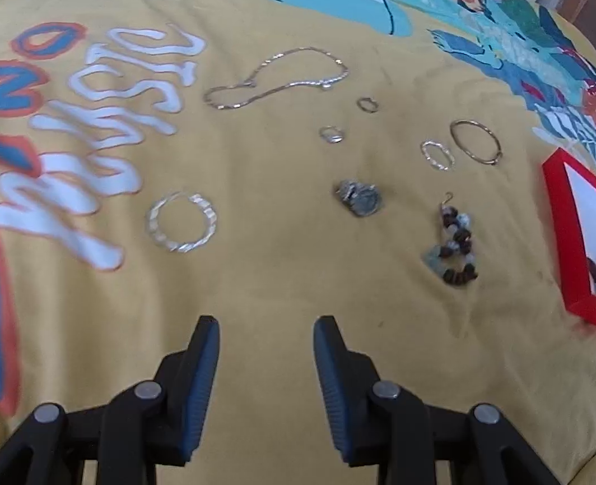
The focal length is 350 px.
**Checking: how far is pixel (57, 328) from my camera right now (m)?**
0.142 m

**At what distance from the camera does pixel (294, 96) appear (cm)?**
29.4 cm

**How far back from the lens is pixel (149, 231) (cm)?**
18.6 cm

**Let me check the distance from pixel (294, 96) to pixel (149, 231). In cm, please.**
18.6 cm

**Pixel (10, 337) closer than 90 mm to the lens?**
nope

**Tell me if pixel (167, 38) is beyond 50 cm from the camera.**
nope

